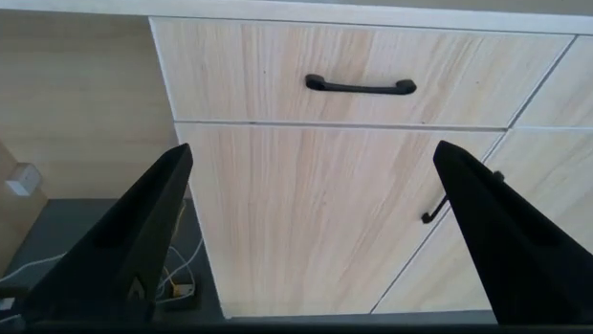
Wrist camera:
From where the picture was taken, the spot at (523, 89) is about 42.5 cm away.
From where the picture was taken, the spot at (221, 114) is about 40.6 cm away.
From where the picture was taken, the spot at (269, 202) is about 57.6 cm away.
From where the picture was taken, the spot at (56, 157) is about 102.4 cm away.
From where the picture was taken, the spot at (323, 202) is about 58.8 cm away.
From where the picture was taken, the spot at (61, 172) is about 107.9 cm away.
